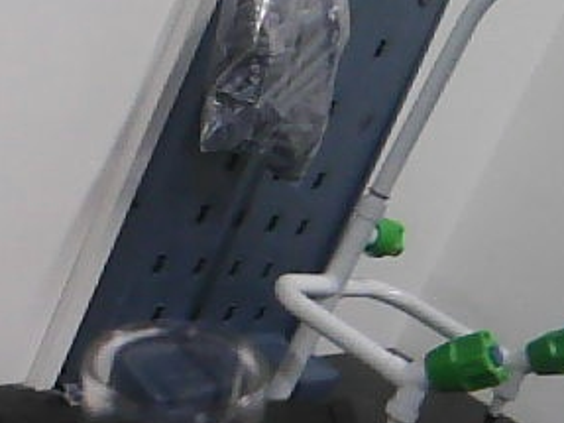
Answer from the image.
Seen from the camera, of point (2, 119) and point (492, 77) the further one is point (492, 77).
The range from the camera to point (423, 213) is 137 cm.
Of point (545, 229) and point (358, 4), the lower depth value goes to point (358, 4).
Checking point (476, 56) against point (87, 237), the one with less depth is point (87, 237).
The straight-line distance between point (423, 213) and point (358, 4) is 45 cm.
